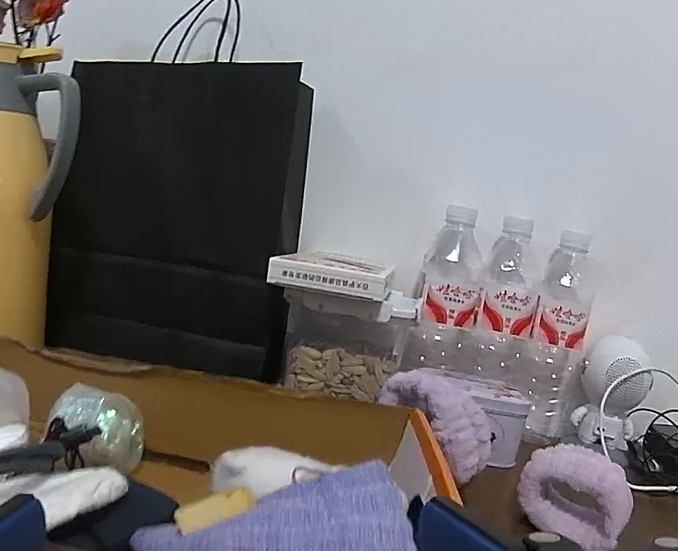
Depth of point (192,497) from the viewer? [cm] 33.8
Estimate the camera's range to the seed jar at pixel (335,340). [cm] 50.7
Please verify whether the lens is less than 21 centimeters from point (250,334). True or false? false
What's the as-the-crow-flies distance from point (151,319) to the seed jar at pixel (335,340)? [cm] 17.9
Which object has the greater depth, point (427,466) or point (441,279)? point (441,279)
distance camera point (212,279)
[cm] 52.4
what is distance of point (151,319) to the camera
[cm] 53.3
